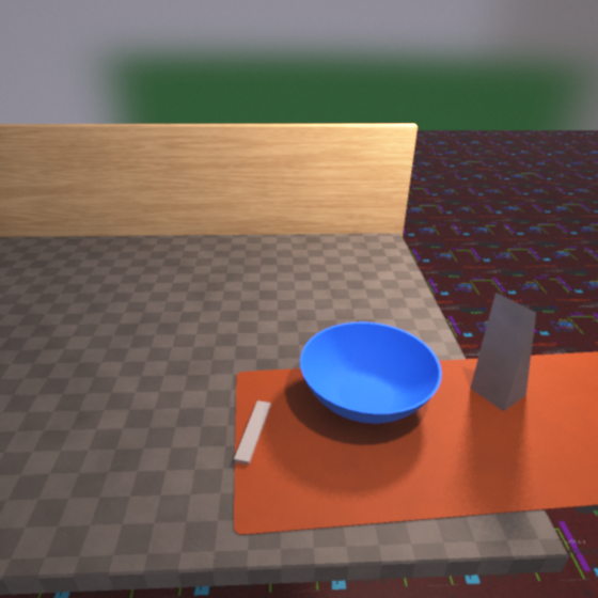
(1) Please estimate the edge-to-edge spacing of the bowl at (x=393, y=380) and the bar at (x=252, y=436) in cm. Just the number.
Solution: 5
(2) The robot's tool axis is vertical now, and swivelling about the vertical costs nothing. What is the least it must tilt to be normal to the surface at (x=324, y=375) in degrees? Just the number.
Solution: 43
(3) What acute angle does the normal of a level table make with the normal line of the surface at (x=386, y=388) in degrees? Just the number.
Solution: 1
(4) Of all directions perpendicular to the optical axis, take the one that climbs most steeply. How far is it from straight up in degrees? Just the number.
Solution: 33
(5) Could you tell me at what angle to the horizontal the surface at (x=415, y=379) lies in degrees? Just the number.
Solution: 48
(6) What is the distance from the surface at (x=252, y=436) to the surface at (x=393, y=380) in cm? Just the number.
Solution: 20
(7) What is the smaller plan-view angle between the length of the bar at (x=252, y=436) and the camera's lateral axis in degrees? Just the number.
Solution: 78
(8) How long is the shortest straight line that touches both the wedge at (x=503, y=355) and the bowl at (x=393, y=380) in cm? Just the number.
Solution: 5
